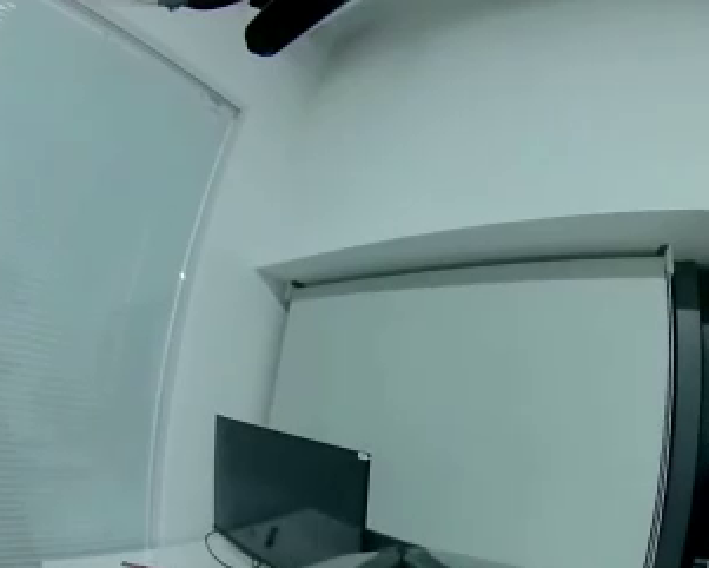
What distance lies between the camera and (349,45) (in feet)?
6.117

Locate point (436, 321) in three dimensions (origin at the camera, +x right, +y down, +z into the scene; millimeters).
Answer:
(251, 111, 1063)

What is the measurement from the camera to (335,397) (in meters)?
1.195

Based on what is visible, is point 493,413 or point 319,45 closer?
point 493,413

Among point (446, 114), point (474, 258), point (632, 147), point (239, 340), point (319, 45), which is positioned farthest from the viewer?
point (319, 45)

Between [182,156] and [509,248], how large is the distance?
120.2cm

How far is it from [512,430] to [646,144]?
2.684 feet

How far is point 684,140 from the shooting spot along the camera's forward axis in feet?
2.206

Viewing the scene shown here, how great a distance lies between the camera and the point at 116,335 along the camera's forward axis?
1.060 m

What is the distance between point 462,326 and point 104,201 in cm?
120.7

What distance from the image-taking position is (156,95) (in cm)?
125.2

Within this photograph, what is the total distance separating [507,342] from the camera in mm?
903

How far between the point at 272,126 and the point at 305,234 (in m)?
0.636

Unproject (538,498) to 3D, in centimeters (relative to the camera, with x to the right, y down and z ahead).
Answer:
(45.3, 51.5, 69.5)

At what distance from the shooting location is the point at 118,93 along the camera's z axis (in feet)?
3.750

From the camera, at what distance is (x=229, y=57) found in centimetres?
148.8

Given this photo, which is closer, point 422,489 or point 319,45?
point 422,489

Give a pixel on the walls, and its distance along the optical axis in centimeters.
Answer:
[582,74], 92.3 centimeters
